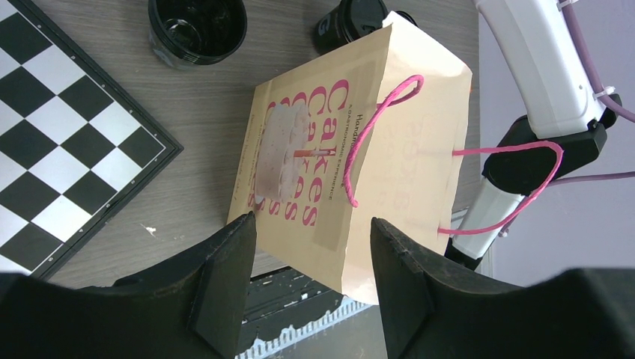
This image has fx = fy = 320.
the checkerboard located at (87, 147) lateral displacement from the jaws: Left: 24.1cm
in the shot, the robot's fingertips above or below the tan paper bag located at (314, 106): Below
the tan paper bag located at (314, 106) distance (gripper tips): 19.1cm
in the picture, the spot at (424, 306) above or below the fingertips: Below
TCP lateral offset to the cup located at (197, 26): Left: 14.1cm
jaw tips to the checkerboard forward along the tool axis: 16.3cm
